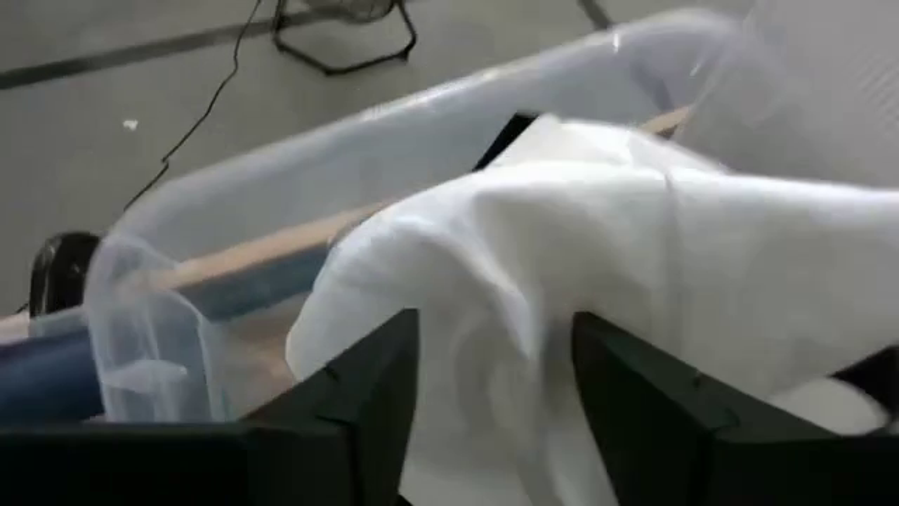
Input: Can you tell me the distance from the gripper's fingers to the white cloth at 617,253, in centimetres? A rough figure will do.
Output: 3 centimeters
